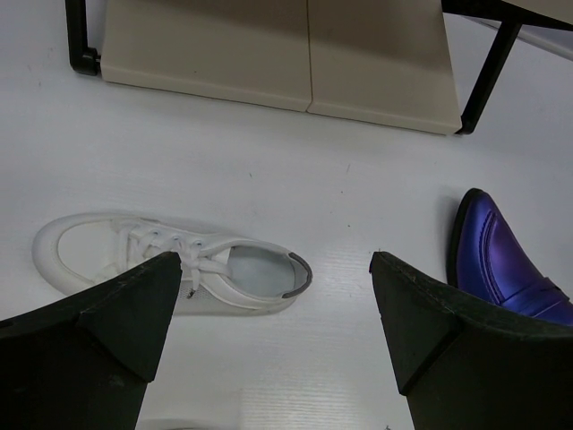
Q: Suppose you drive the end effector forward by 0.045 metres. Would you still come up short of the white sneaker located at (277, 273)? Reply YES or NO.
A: YES
